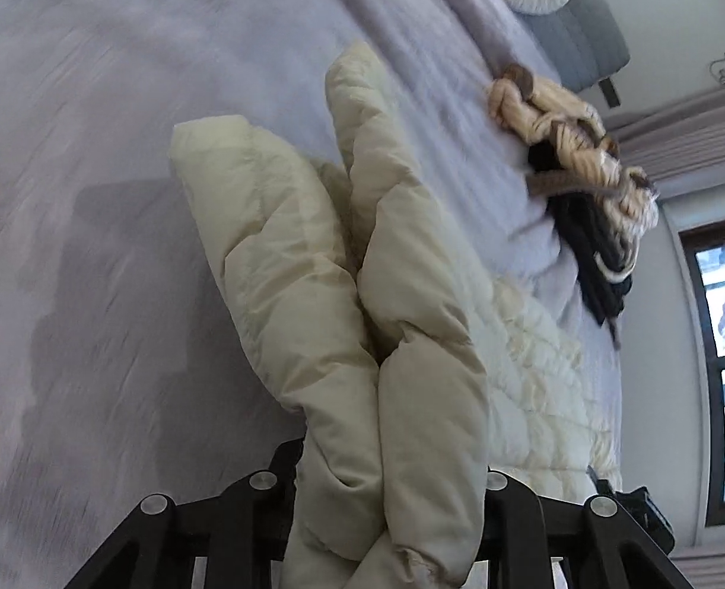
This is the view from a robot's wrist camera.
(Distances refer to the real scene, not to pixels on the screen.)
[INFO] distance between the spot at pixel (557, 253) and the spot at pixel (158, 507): 68.5 centimeters
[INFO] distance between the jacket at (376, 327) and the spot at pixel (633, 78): 235.9 centimeters
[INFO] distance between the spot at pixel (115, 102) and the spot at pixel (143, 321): 13.1 centimeters
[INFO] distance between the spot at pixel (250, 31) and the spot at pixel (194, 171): 22.0 centimeters
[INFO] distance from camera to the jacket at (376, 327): 9.1 centimeters
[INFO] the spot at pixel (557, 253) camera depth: 60.3 centimeters
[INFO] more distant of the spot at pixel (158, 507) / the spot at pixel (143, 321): The spot at pixel (143, 321)
